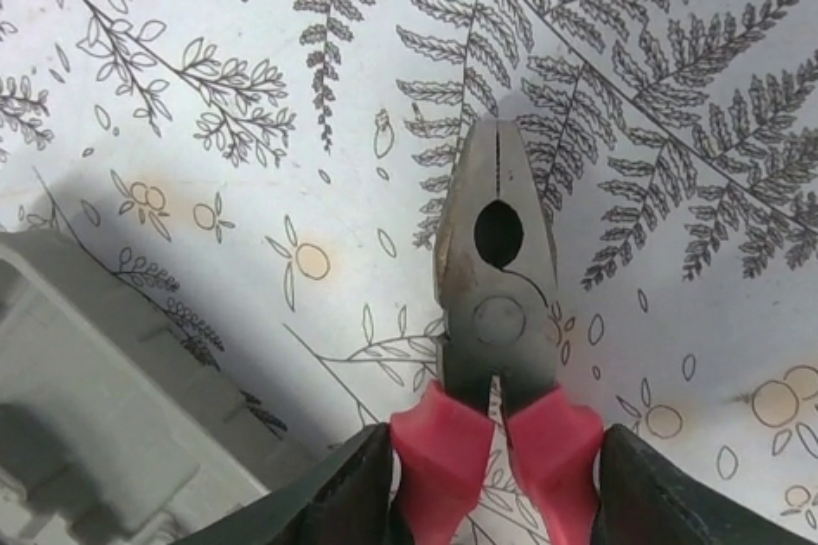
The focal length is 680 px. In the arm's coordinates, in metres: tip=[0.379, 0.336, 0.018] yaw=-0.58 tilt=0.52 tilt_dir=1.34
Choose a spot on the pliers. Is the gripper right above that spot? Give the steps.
Pliers: at (493, 251)
Where the gripper would land: (494, 435)
Error right in the picture ~ 0.001 m
Error up in the picture ~ 0.042 m
Picture right, in the arm's axes = (cos(yaw), sin(yaw)) = (cos(-0.58), sin(-0.58)) = (0.836, -0.548)
Picture up, in the arm's axes = (-sin(yaw), cos(yaw)) = (0.548, 0.836)
Move = error right * picture right + error up * picture up = 0.001 * (0.836, -0.548) + 0.042 * (0.548, 0.836) = (0.024, 0.035) m
New position = tip + move = (0.379, 0.336) + (0.024, 0.035) = (0.403, 0.371) m
Distance to move = sqrt(0.024**2 + 0.035**2) = 0.042 m
Lined up (within 0.02 m)? 0.042 >= 0.02, so no
